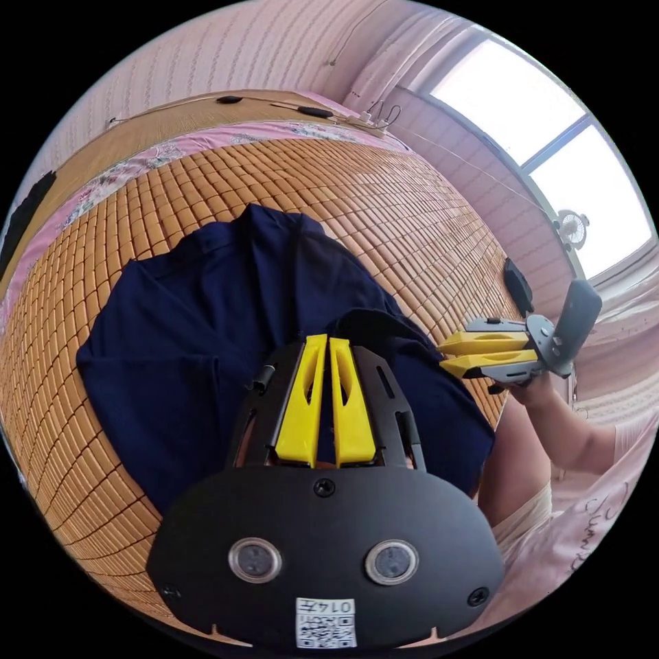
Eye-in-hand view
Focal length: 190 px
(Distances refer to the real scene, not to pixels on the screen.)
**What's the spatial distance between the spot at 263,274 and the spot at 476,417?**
Around 17.6 in

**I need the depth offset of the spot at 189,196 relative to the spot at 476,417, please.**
Around -3.1 in

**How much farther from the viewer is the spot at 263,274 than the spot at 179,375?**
Around 2.5 in

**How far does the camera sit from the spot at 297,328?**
Around 9.0 in

